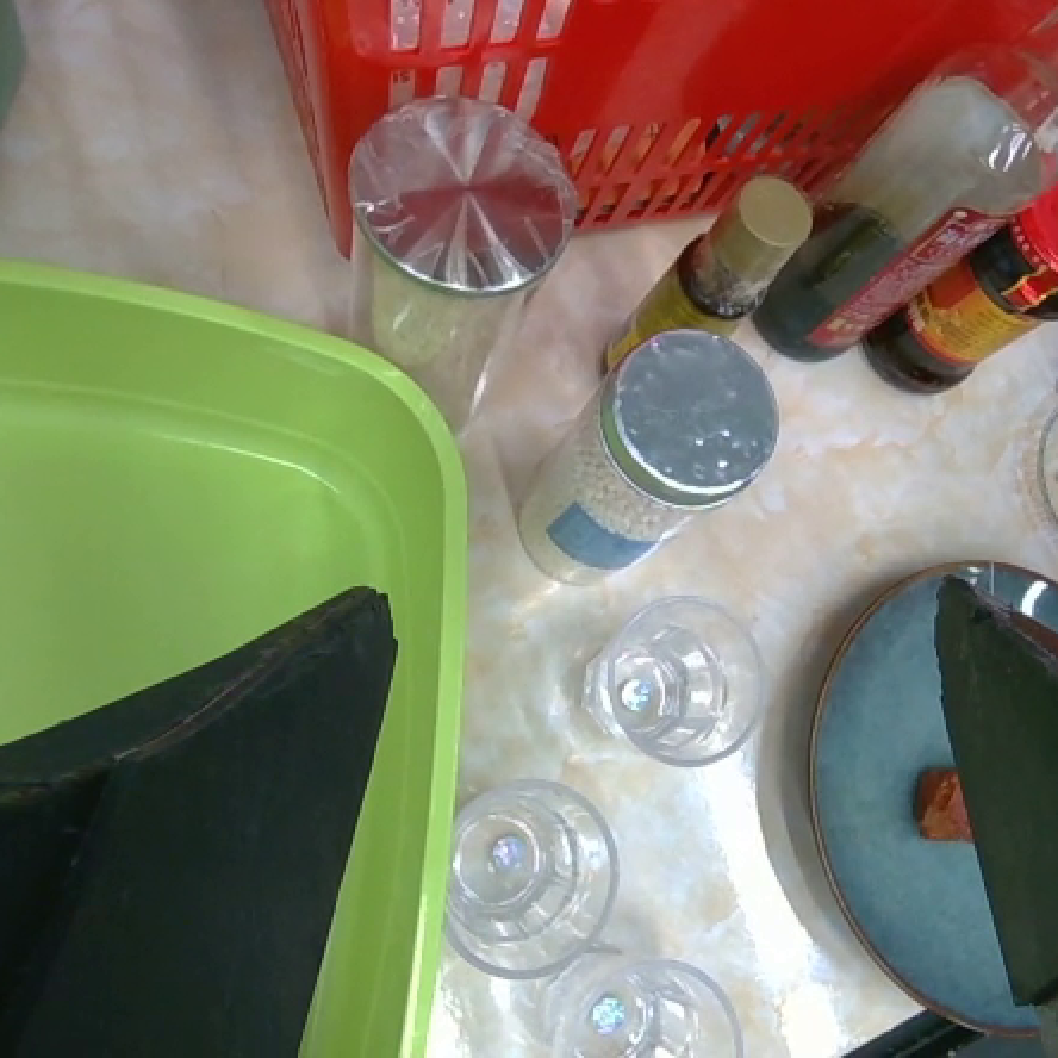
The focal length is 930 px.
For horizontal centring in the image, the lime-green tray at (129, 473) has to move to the right.
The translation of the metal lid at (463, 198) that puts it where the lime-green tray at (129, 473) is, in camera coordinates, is 151 mm left, 82 mm down and 86 mm forward.
